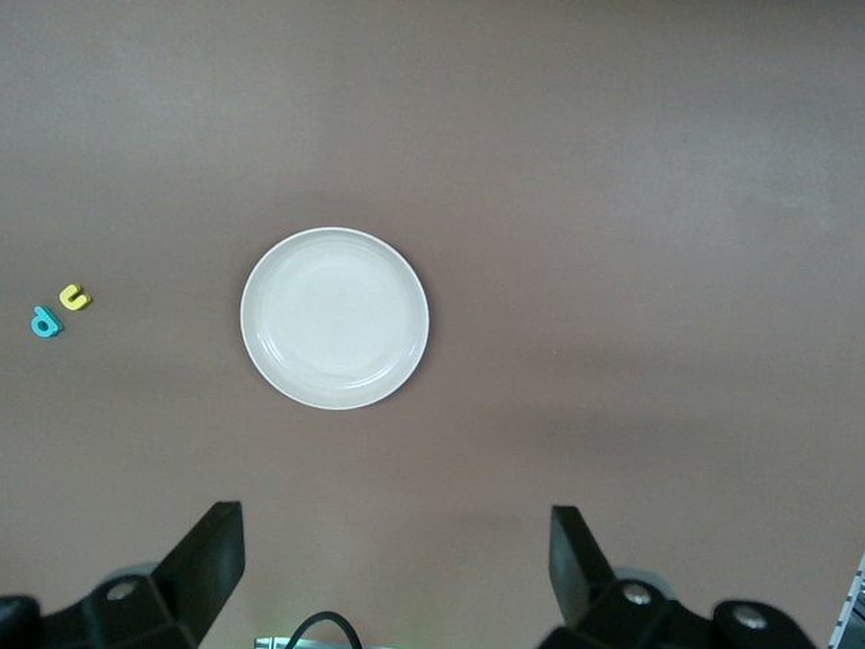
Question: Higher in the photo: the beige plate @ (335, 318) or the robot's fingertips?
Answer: The beige plate @ (335, 318).

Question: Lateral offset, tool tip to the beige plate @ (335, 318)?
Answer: Left: 9.6 centimetres.

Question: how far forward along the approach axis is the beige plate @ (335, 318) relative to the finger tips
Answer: 42.0 centimetres.

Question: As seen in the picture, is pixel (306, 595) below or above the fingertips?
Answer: Below.

